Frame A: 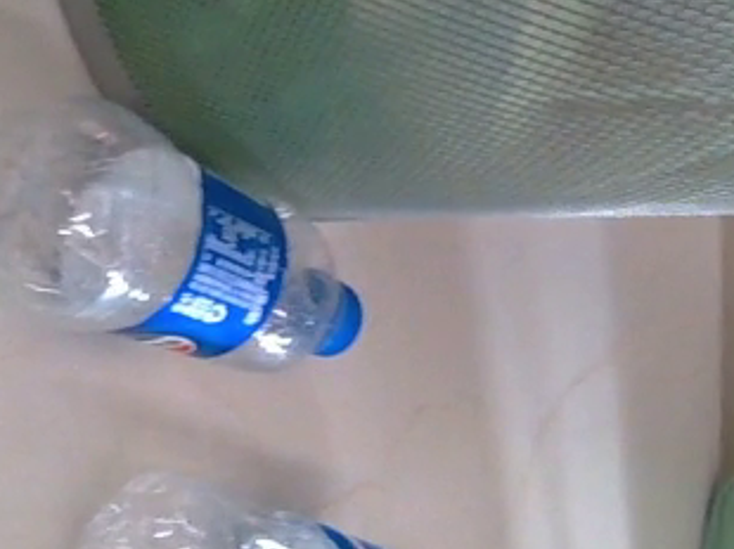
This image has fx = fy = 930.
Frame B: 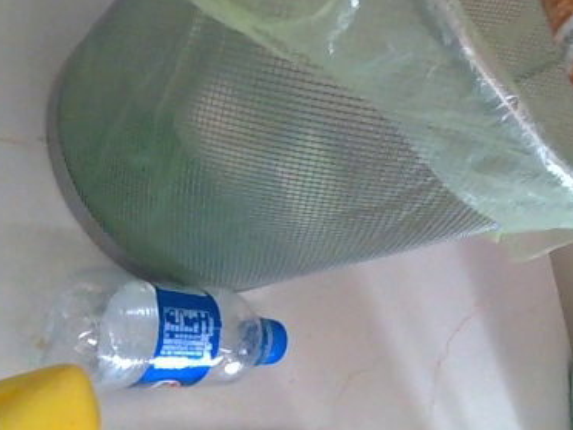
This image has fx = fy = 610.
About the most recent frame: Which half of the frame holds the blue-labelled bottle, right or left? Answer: left
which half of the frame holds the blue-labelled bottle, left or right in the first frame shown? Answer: left
